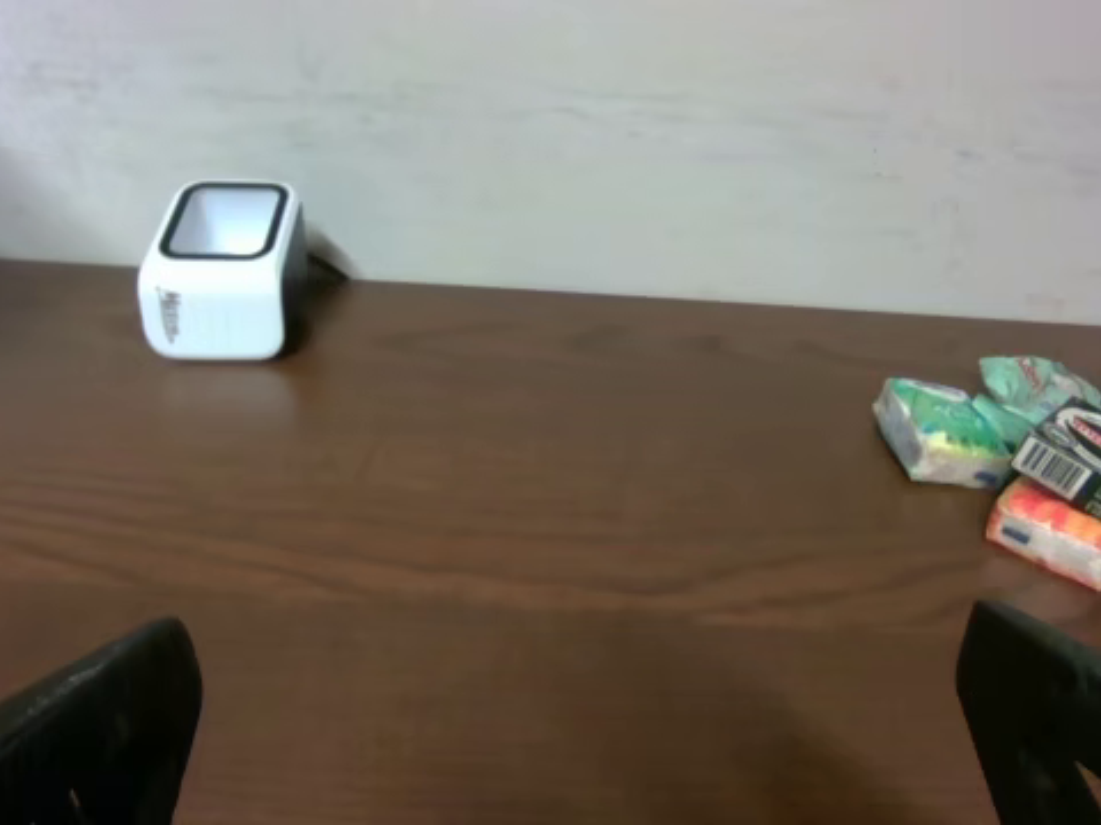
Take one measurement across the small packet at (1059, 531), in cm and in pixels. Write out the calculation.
True size ≈ 2.9 cm
Edge pixels: (1043, 563), (1070, 510)
Apparent size = √((1070 − 1043)² + (563 − 510)²) = 59 px
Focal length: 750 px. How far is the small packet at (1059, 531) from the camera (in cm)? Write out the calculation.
Distance = focal length × true size ÷ apparent size = 750 × 2.9 ÷ 59 = 36.9 cm
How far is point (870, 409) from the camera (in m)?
0.488
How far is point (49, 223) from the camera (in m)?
0.602
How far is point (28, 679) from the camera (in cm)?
28.1
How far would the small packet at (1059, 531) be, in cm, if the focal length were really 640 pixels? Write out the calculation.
Distance = focal length × true size ÷ apparent size = 640 × 2.9 ÷ 59 = 31.5 cm
